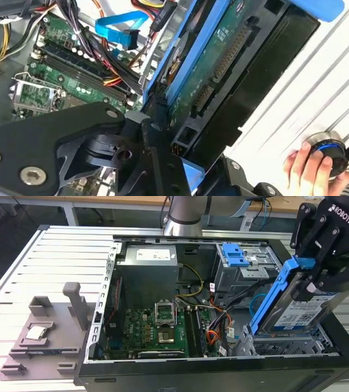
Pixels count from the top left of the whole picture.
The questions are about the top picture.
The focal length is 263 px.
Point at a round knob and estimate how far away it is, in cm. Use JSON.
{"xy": [329, 151], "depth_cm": 43.1}
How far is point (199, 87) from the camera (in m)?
0.111
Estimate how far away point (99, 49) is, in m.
0.319
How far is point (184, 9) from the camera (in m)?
0.223
